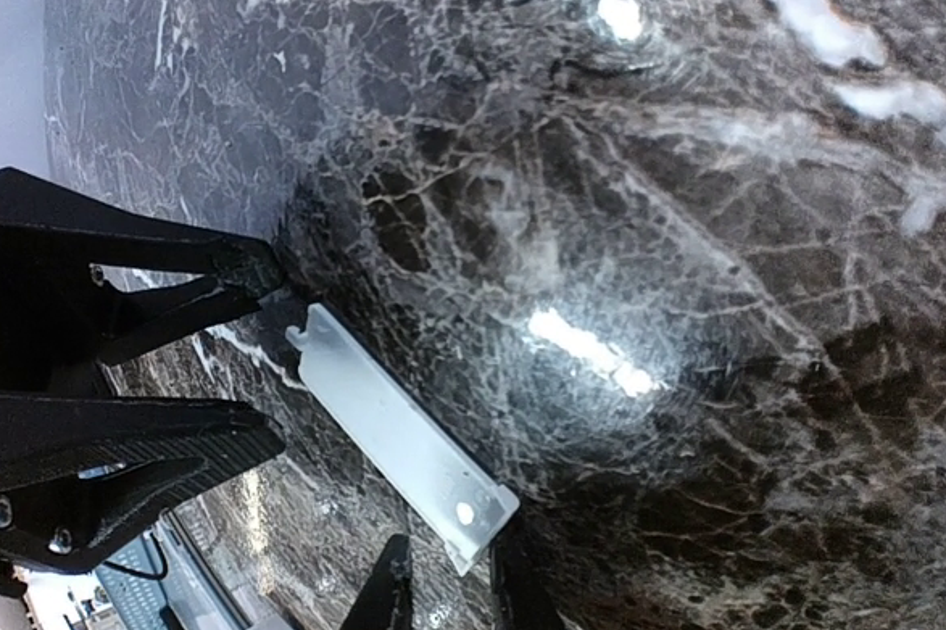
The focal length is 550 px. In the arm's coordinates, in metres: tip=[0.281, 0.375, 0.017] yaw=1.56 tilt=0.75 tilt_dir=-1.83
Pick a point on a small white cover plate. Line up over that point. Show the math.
Small white cover plate: pixel (395, 429)
Spot straight below the gripper: (477, 535)
Offset right in the picture: about -0.020 m
Offset up in the picture: about 0.017 m
Picture right, in the arm's axes = (cos(yaw), sin(yaw)) = (cos(1.56), sin(1.56)) = (0.011, 1.000)
Picture up, in the arm's axes = (-sin(yaw), cos(yaw)) = (-1.000, 0.011)
Move = offset right * picture right + offset up * picture up = -0.020 * (0.011, 1.000) + 0.017 * (-1.000, 0.011) = (-0.017, -0.020) m
New position = tip + move = (0.281, 0.375) + (-0.017, -0.020) = (0.264, 0.355) m
Distance to move = sqrt((-0.017)^2 + (-0.020)^2) = 0.026 m
Lined up already (within 0.02 m)? 0.026 >= 0.02, so no
